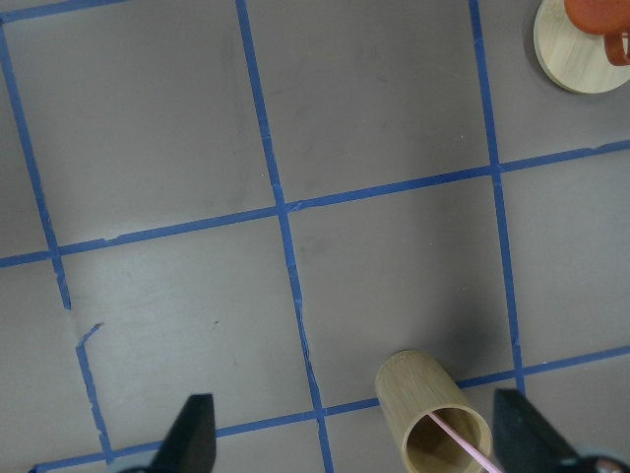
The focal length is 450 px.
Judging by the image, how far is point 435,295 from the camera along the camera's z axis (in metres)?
0.517

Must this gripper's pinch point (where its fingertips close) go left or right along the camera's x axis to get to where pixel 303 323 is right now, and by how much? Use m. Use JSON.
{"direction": "left", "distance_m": 0.030}

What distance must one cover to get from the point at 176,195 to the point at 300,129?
5.90 inches

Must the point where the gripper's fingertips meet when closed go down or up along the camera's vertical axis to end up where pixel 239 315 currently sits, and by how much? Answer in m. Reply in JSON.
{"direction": "down", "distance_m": 0.032}

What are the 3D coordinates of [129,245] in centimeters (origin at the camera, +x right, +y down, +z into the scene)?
(-20.6, 1.3, 49.0)

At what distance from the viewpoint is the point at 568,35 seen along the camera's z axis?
47.5cm

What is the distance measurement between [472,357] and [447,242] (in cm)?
13.9

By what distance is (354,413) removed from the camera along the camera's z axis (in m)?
0.530

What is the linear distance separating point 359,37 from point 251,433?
0.454 m

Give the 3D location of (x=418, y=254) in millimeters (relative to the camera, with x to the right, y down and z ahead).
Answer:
(110, 24, 509)

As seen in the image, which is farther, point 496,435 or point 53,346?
point 53,346

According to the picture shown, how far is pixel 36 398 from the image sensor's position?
1.664ft

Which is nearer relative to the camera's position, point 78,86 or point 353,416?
point 78,86

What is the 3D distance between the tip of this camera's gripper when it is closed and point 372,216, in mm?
353

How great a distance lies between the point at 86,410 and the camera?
51.2cm

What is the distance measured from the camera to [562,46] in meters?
0.477

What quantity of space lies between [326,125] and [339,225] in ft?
0.353

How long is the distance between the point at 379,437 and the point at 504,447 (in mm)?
435

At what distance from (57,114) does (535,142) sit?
50.9cm

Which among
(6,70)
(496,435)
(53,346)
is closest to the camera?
(496,435)

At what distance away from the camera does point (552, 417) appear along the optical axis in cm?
54.5

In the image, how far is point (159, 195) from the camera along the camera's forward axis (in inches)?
19.09

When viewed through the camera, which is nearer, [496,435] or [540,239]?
[496,435]

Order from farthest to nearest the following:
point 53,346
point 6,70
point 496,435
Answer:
1. point 53,346
2. point 6,70
3. point 496,435

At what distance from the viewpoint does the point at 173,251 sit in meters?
0.494

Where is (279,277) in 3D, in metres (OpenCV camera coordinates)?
(-0.046, 0.049, 0.504)

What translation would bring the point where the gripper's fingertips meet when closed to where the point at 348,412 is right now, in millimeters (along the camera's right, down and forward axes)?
(22, 148, 370)
